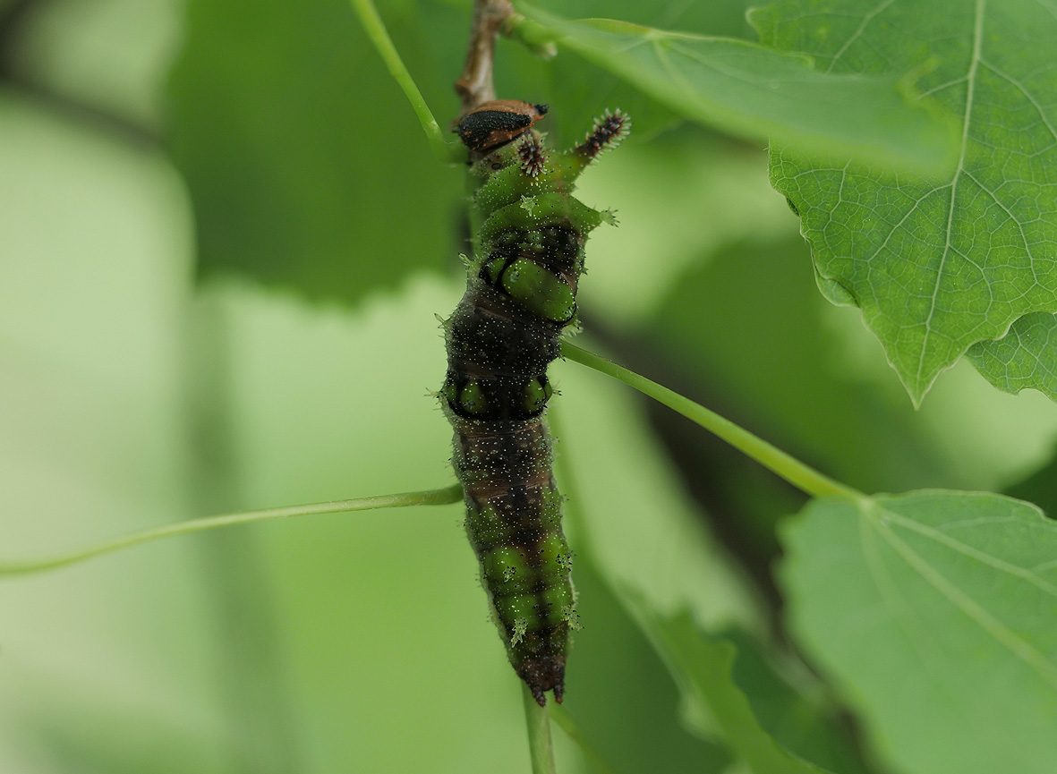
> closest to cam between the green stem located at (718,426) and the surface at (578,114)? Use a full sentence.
Between the green stem located at (718,426) and the surface at (578,114), the one more in the foreground is the green stem located at (718,426).
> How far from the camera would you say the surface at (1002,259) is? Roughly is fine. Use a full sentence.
The surface at (1002,259) lies at roughly 12 cm from the camera.
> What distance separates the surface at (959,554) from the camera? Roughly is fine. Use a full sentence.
The distance from the camera to the surface at (959,554) is 11 cm.
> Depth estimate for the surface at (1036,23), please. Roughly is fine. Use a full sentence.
Relative to the camera, the surface at (1036,23) sits at a depth of 12 cm.
